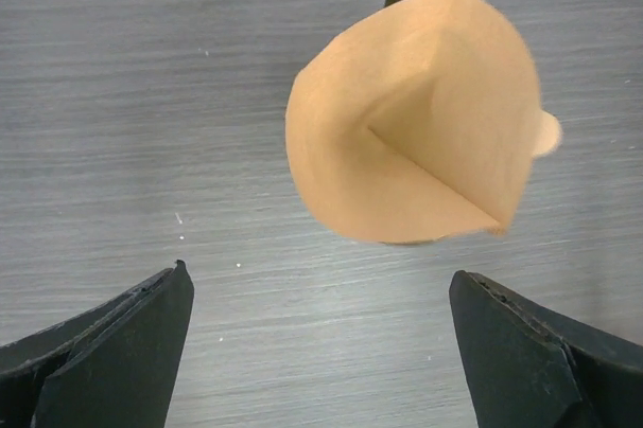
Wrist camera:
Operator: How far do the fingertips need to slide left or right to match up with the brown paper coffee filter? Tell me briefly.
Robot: 5 cm right.
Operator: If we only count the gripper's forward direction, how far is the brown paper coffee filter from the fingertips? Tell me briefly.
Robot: Roughly 11 cm.
